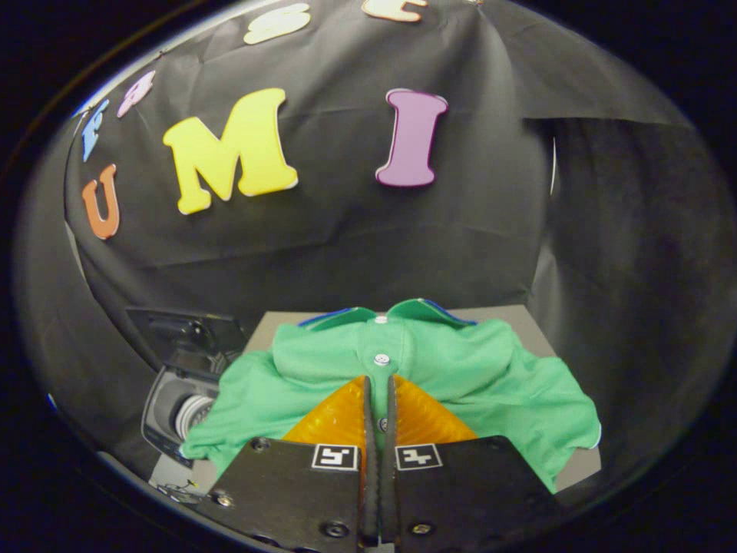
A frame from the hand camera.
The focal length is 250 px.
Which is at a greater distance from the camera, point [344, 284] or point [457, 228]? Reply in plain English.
It would be point [344, 284].

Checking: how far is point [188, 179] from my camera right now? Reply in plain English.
Depth: 47.1 cm.

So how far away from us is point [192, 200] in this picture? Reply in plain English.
It's 50.7 cm away.

